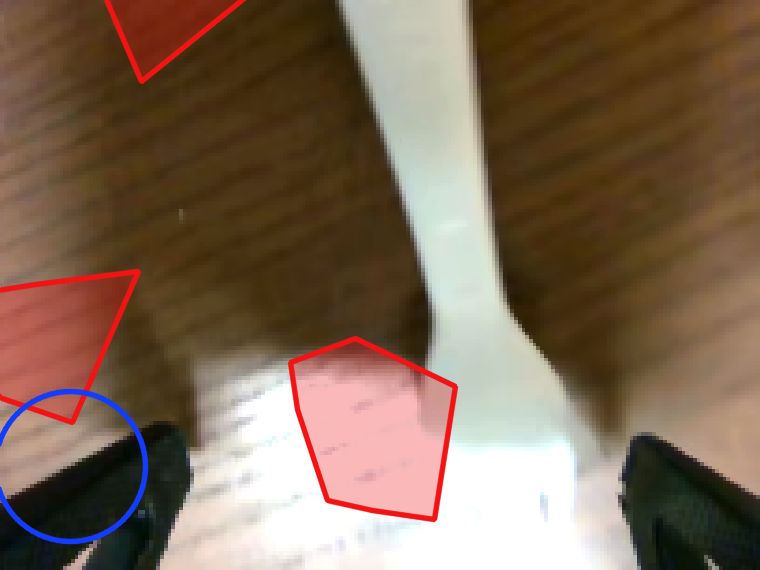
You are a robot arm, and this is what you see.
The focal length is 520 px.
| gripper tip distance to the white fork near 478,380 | 2.2 cm |
